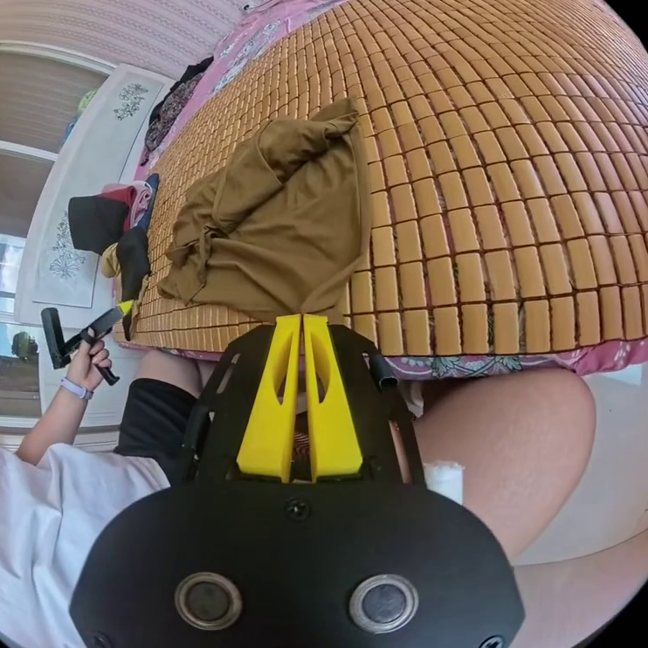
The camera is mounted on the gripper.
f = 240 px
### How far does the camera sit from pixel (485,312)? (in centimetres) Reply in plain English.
Measured from the camera, pixel (485,312) is 17.0cm away.

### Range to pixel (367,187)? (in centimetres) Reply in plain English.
Pixel (367,187) appears at a camera distance of 22.9cm.

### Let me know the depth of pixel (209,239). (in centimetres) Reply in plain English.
The z-distance from the camera to pixel (209,239) is 34.9cm.

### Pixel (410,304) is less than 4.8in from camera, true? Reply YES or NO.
NO

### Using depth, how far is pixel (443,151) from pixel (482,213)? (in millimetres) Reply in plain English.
The Euclidean distance from pixel (443,151) to pixel (482,213) measures 77mm.

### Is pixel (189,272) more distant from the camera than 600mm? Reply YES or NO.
NO

